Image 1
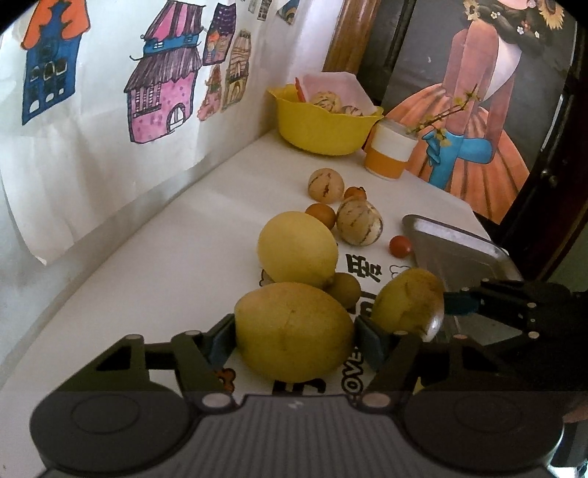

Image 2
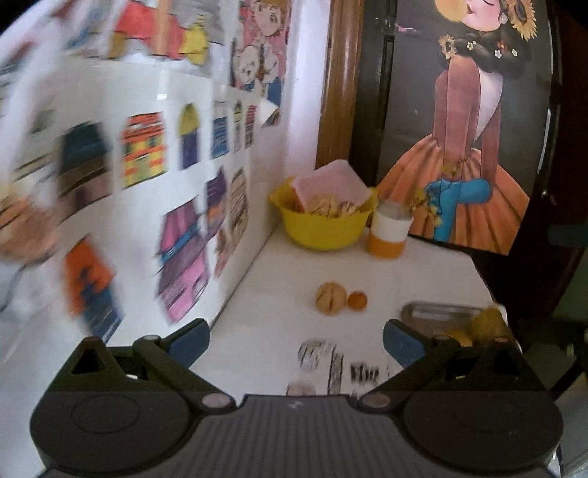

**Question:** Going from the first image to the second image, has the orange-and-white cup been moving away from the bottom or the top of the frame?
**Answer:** the top

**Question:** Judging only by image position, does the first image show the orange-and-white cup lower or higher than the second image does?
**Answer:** higher

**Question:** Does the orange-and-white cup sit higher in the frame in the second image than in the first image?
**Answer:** no

